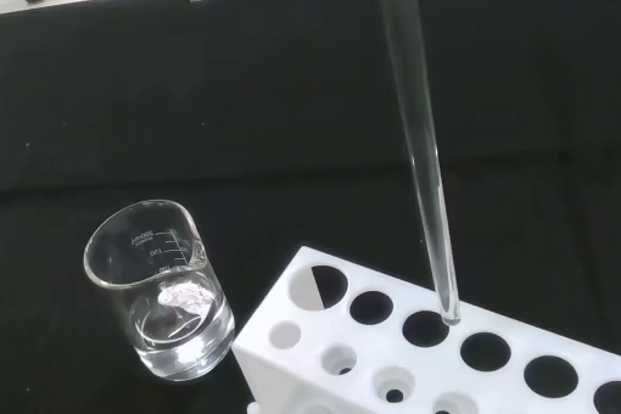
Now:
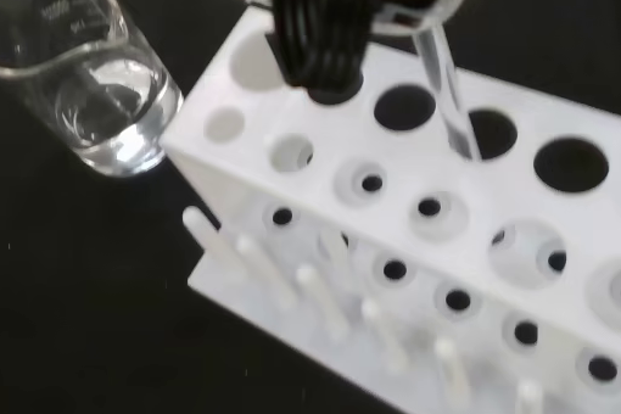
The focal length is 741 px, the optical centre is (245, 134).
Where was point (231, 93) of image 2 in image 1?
[290, 310]
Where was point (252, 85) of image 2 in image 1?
[306, 306]
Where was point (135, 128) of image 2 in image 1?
[195, 338]
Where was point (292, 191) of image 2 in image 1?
[340, 390]
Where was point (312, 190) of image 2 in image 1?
[355, 389]
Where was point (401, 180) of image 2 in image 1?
[425, 383]
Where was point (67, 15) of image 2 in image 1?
[150, 243]
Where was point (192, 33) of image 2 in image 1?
[241, 263]
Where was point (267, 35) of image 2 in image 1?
[316, 267]
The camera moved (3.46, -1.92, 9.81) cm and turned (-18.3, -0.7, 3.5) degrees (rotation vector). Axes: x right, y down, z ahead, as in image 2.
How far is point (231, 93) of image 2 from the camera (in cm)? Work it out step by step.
In image 1: (290, 310)
Lens distortion: small
Without the rotation = (290, 310) rotated by (18.3, 0.7, -3.5) degrees = (301, 67)
Parallax in x = 301 − 231 = 70 px
Pixels from centre = 301 − 245 = 56 px
Depth = (focal length × move right − pixels from centre × move ahead) ÷ parallax = (741 × 3.46 − 56 × 9.81) ÷ 70 = (2563.86 − 549.36) ÷ 70 = 2014.5 ÷ 70 = 28.8 cm
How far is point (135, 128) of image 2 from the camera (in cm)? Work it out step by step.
In image 1: (195, 338)
Lens distortion: small
Without the rotation = (195, 338) rotated by (18.3, 0.7, -3.5) degrees = (211, 99)
Parallax in x = 211 − 135 = 76 px
Pixels from centre = 211 − 245 = -34 px
Depth = (focal length × move right − pixels from centre × move ahead) ÷ parallax = (741 × 3.46 − (-34) × 9.81) ÷ 76 = (2563.86 − (-333.54)) ÷ 76 = 2897.4 ÷ 76 = 38.1 cm
